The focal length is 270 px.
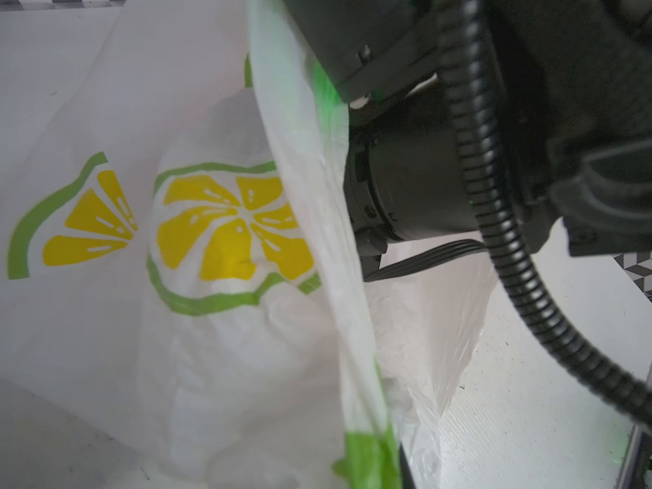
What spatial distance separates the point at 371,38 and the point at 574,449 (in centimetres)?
38.2

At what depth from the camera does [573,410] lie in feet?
0.828

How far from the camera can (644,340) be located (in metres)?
0.315

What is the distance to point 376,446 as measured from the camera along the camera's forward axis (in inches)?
2.68

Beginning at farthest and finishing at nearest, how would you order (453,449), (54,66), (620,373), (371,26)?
(54,66)
(453,449)
(371,26)
(620,373)

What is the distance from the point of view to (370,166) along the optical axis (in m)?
0.106

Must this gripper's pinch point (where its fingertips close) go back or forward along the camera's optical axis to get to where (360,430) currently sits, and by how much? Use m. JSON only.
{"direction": "back", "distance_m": 0.022}

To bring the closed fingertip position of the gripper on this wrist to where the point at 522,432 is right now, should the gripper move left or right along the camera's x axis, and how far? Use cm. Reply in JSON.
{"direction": "right", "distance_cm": 18.1}

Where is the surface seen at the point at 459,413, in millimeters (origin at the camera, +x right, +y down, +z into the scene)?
(125, 148, 232)

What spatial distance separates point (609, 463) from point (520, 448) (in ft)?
0.391

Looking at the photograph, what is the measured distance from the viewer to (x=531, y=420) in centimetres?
24.0

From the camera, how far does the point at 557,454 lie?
0.229 metres

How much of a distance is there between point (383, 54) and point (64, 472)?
0.841 feet

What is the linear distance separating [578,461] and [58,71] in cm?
59.4

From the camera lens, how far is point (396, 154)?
97 millimetres

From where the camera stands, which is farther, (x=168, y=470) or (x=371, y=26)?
(x=168, y=470)

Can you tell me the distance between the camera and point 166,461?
6.91 inches

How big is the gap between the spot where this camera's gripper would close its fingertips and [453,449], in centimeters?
19.7

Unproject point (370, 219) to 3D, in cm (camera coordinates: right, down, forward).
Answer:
(2.1, -1.0, 11.7)

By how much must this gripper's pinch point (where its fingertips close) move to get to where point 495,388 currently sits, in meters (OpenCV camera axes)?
(0.160, 0.080, 0.159)

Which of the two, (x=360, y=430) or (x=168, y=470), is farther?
(x=168, y=470)

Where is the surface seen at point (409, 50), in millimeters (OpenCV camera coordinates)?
(24, -49, 75)

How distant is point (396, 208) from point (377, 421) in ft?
0.229

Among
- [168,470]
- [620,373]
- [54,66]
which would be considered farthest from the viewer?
[54,66]

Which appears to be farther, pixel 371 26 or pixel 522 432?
pixel 522 432

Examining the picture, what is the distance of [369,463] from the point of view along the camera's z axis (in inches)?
2.55
